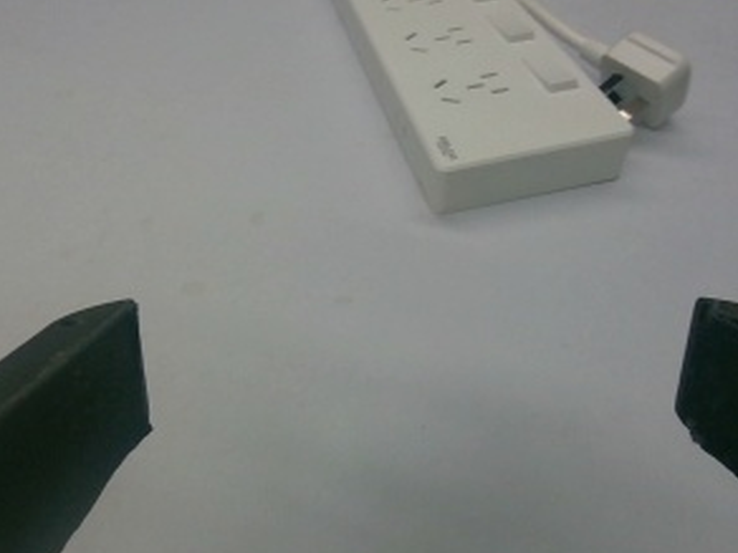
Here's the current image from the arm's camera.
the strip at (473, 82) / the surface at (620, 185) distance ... 0.080 m
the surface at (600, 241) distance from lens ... 0.222 m
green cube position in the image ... no green cube in view
